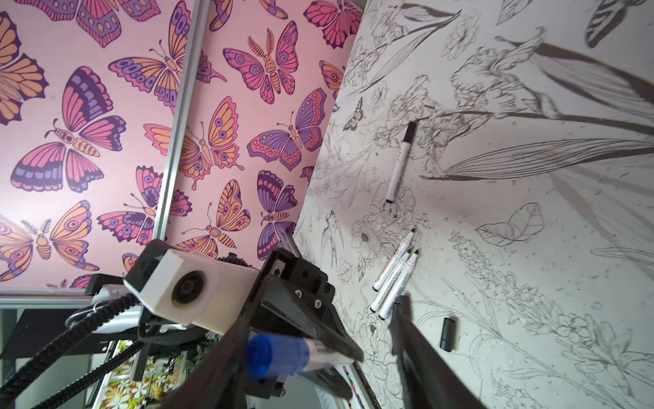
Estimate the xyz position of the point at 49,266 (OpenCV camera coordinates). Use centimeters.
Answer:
(-73.4, 17.1, 62.3)

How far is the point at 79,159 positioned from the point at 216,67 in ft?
1.312

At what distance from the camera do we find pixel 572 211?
8.57 inches

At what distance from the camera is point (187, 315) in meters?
0.136

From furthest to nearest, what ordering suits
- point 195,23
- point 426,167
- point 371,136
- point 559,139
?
point 195,23
point 371,136
point 426,167
point 559,139

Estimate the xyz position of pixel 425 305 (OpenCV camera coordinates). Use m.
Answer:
(0.149, 0.142, 0.329)

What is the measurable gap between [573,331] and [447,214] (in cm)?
15.7

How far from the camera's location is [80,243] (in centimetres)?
63.2

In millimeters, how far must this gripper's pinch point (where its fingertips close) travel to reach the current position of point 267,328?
92

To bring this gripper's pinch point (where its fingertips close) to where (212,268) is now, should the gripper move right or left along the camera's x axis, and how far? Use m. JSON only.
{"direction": "left", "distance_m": 0.068}

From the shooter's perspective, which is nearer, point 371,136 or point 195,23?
point 371,136

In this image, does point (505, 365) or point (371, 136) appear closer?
point (505, 365)

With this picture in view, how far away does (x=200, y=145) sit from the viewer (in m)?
0.655

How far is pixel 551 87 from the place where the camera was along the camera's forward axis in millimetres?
248

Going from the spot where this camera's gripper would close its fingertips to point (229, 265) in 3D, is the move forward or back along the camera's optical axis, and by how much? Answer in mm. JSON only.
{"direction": "forward", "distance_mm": 71}

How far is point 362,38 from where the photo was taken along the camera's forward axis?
0.610 m

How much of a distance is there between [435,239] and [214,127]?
0.616 m

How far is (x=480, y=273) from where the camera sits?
275mm

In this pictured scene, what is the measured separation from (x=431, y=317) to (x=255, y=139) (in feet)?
2.015

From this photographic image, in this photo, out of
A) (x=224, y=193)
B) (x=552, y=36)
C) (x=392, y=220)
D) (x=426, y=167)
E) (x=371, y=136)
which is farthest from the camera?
(x=224, y=193)

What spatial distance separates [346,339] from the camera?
0.147 metres

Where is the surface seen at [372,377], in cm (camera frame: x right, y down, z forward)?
(8.7, 28.1, 38.7)

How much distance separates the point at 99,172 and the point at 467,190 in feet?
2.687

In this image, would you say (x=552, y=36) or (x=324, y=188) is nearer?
(x=552, y=36)

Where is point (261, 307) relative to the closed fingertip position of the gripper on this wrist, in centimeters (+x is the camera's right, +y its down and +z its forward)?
(-4.4, 2.6, 8.0)

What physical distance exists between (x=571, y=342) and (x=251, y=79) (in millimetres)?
745

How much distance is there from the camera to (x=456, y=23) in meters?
0.367
